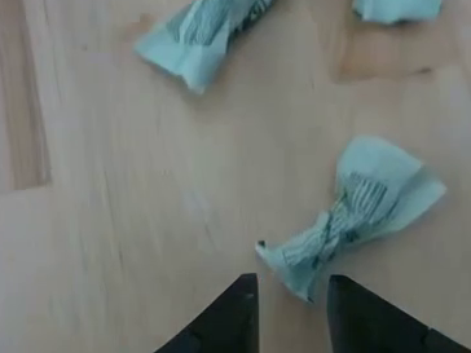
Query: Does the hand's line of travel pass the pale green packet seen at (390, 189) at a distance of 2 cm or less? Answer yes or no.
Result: no
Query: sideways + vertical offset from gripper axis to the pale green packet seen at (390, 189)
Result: 2.6 cm to the right, 2.4 cm up
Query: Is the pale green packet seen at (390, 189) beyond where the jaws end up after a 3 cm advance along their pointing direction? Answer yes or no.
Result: no
